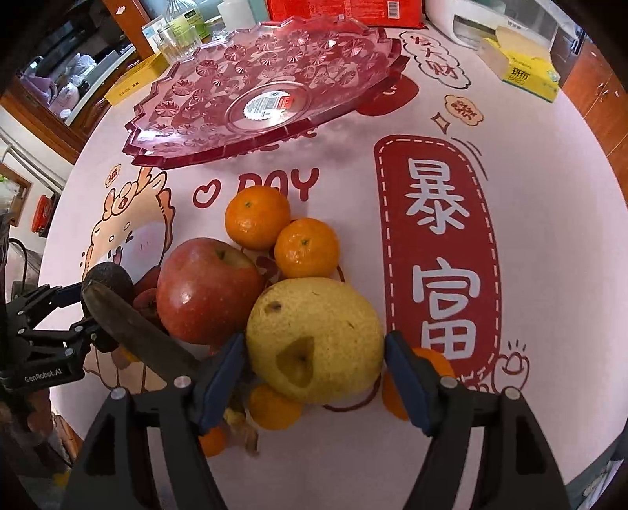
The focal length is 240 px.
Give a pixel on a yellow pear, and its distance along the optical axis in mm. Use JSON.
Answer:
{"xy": [314, 337], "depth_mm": 97}

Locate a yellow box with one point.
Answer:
(522,67)

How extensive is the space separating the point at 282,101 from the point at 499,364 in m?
0.314

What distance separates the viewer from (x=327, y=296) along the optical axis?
0.342 feet

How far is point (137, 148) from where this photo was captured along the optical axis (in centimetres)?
13.8

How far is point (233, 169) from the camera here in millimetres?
197

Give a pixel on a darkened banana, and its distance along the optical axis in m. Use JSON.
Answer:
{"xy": [130, 326], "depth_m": 0.122}

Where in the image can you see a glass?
[173, 43]

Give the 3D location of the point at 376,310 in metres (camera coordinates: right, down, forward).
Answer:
(0.041, 0.026, 0.153)

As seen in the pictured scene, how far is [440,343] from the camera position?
0.141 m

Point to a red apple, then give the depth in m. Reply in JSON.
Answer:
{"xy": [204, 290], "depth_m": 0.115}

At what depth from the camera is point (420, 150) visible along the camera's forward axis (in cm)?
17.7

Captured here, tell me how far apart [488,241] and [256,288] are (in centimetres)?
17.3

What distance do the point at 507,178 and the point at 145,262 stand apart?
13.96 inches

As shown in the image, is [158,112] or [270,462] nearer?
[270,462]

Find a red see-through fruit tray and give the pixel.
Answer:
(188, 98)

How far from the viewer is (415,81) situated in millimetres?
203

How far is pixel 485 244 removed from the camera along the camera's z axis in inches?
5.95

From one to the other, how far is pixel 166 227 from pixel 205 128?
0.117 metres

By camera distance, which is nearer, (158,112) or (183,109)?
(158,112)

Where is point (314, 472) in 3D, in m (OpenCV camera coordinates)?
(0.000, 0.148, 0.129)

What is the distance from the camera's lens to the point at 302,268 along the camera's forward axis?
0.137 meters
